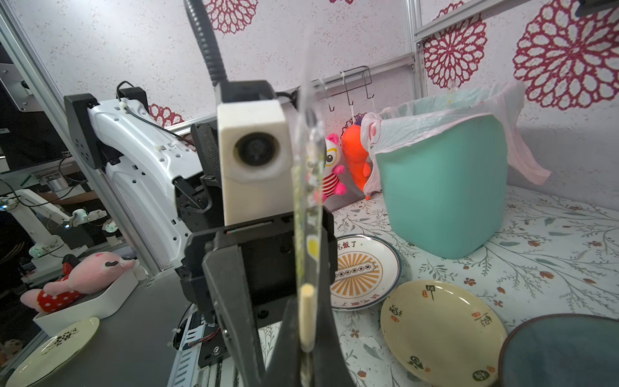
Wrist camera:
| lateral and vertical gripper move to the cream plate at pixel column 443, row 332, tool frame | 192 millimetres to the right; 218 millimetres down |
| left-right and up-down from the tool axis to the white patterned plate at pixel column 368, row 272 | 123 millimetres to the right; 249 millimetres down |
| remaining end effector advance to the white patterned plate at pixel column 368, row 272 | 263 millimetres |
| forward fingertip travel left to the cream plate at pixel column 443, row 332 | 129 millimetres |
